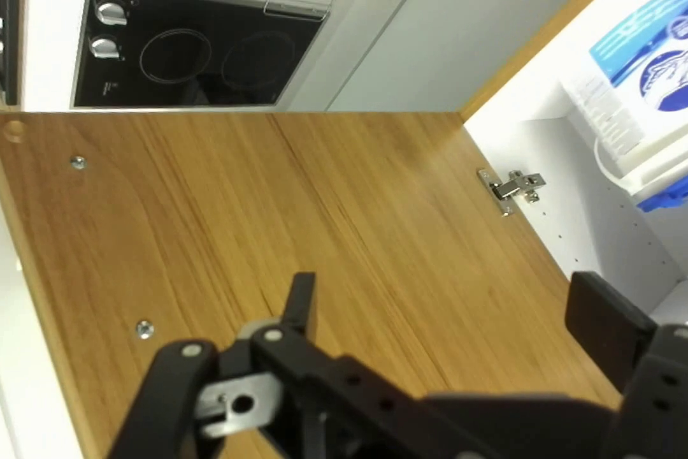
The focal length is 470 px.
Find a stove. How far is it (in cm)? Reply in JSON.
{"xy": [193, 58], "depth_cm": 99.3}
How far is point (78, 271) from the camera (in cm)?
23.0
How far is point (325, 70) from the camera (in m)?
1.18
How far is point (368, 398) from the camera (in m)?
0.09
